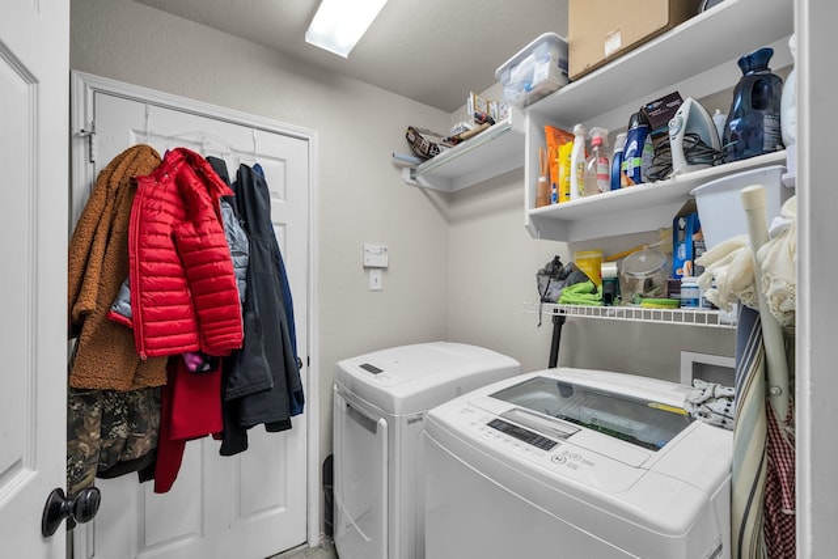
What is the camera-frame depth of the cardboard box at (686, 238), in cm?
103.2
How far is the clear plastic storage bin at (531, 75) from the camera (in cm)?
127.2
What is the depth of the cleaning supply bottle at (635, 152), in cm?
109.1
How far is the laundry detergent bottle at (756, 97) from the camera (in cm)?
86.0
